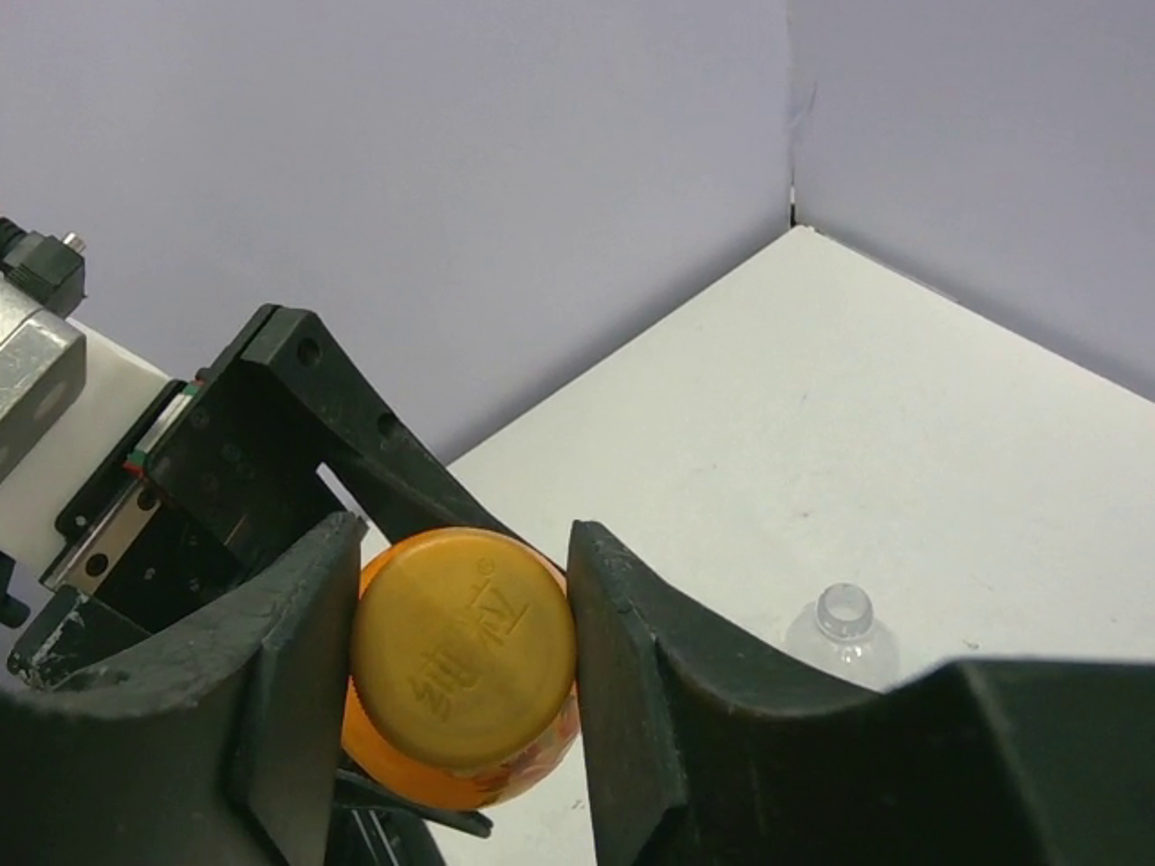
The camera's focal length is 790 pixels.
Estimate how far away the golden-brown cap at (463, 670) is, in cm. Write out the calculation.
Physical size ≈ 3.8 cm
Edges: (463, 529), (463, 769)
Apparent size = 769 - 529 = 240 px
Distance from the camera = focal length · physical size / apparent size = 790 · 3.8 / 240 = 12.5 cm
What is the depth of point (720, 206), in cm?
85.6
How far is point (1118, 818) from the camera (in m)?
0.030
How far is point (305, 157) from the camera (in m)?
0.595
